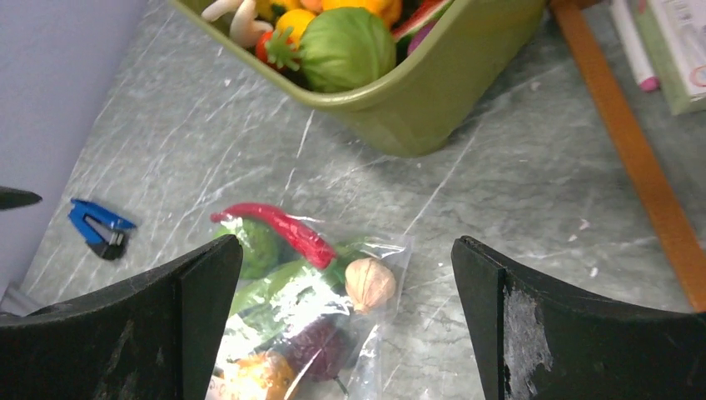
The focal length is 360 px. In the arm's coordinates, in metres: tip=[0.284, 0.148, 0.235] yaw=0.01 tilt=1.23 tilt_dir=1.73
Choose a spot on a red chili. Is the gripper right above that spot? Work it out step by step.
Red chili: pixel (300, 235)
Spot straight below the gripper: (448, 288)
Error right in the picture ~ -0.125 m
Error up in the picture ~ 0.049 m
Picture right, in the arm's axes = (cos(yaw), sin(yaw)) = (cos(0.01), sin(0.01)) = (1.000, 0.010)
Picture up, in the arm's axes = (-sin(yaw), cos(yaw)) = (-0.010, 1.000)
Move = error right * picture right + error up * picture up = -0.125 * (1.000, 0.010) + 0.049 * (-0.010, 1.000) = (-0.125, 0.048) m
New position = tip + move = (0.284, 0.148) + (-0.125, 0.048) = (0.159, 0.196) m
Length of the move = sqrt((-0.125)**2 + 0.048**2) = 0.134 m
Lined up (within 0.02 m)? 0.134 >= 0.02, so no
